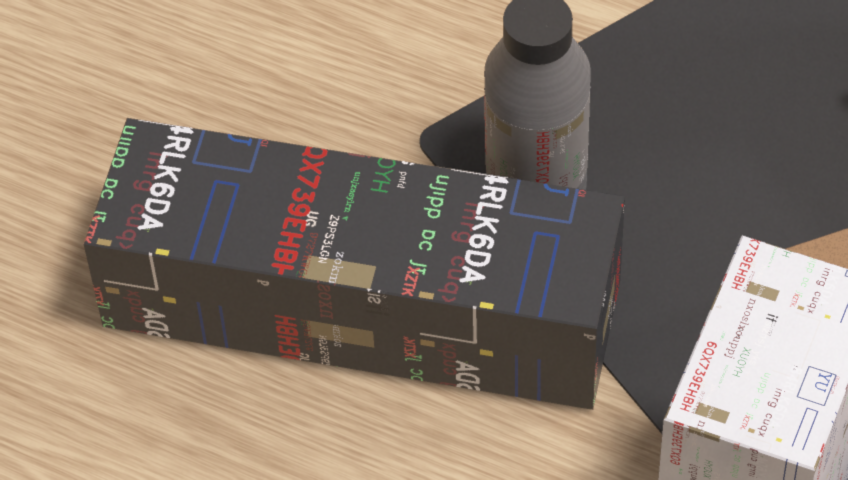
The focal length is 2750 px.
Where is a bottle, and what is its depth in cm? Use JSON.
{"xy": [537, 97], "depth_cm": 119.7}
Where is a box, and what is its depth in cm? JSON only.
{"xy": [357, 261], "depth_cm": 117.9}
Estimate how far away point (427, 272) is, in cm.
117.4
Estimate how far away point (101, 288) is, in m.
1.22
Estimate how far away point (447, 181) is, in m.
1.20
